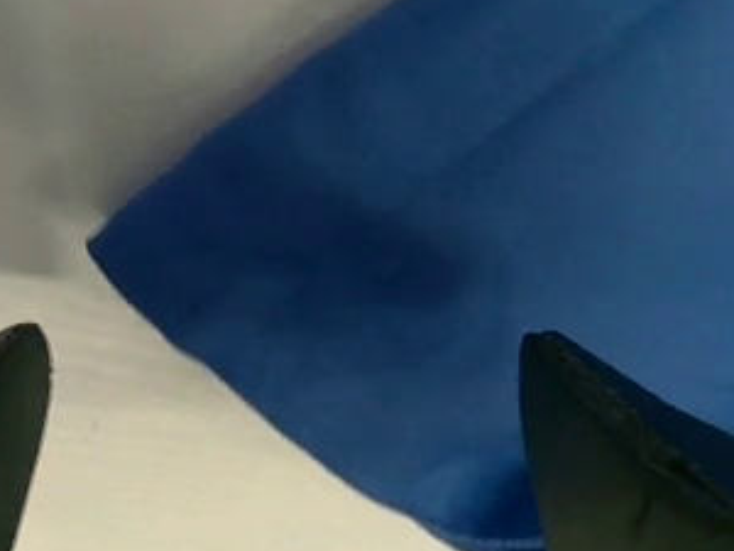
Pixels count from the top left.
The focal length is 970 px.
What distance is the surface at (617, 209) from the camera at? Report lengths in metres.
0.164 m, roughly.
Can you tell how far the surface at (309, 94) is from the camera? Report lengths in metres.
Looks like 0.143 m.
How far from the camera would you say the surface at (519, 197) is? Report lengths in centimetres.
Maybe 16.0 cm.
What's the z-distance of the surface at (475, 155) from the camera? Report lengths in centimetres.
15.4 cm, roughly.
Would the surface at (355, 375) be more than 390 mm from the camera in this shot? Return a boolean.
false
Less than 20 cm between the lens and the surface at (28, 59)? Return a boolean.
true
